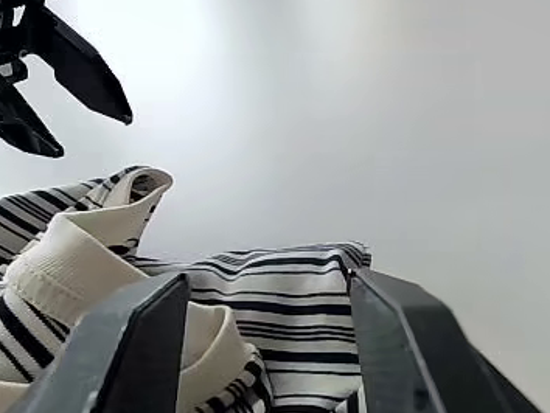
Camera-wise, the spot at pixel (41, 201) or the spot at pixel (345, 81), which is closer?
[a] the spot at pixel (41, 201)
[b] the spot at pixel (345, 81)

[a] the spot at pixel (41, 201)

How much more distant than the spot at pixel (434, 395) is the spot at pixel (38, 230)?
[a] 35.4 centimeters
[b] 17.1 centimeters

[b] 17.1 centimeters

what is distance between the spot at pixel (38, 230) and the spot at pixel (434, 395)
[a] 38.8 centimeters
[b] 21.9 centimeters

[b] 21.9 centimeters

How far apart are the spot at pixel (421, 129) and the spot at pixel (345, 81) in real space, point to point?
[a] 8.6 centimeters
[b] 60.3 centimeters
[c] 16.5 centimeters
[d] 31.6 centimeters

[a] 8.6 centimeters

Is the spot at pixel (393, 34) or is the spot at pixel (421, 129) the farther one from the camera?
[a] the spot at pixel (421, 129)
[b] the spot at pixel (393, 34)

[b] the spot at pixel (393, 34)

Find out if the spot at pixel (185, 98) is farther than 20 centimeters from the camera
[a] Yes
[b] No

[a] Yes

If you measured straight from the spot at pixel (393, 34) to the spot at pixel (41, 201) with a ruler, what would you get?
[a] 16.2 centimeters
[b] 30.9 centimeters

[b] 30.9 centimeters

